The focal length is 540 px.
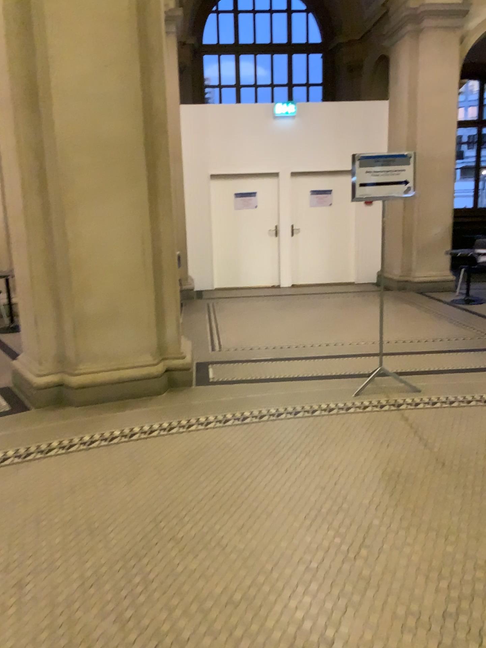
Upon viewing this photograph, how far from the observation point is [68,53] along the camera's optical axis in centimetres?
359

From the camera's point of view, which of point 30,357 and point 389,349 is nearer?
point 30,357

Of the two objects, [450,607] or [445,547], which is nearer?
[450,607]

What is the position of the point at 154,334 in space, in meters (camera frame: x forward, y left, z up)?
(4.21, 0.69, -0.08)

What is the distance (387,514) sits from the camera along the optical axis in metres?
2.46

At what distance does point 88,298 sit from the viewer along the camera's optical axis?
3932mm

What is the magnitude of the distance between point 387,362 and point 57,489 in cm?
303

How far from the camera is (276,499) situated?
8.60 feet

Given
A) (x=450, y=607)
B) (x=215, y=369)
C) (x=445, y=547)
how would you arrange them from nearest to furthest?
1. (x=450, y=607)
2. (x=445, y=547)
3. (x=215, y=369)

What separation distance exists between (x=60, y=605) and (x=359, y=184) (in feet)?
10.3

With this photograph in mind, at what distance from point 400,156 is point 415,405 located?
1.78m

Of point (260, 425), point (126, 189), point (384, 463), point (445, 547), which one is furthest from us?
point (126, 189)

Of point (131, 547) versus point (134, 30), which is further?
point (134, 30)

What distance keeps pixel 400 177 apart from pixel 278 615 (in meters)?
3.04

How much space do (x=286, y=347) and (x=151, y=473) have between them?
2327 mm

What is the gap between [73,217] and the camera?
12.5 feet

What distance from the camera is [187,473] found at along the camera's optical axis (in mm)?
2895

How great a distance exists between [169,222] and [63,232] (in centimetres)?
81

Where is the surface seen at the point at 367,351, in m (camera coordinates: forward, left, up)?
(4.90, -1.13, -0.26)

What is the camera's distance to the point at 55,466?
119 inches

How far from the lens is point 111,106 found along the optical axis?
12.2 feet

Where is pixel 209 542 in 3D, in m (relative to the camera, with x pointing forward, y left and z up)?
(2.29, 0.14, -0.92)

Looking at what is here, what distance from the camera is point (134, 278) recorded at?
4.03 metres
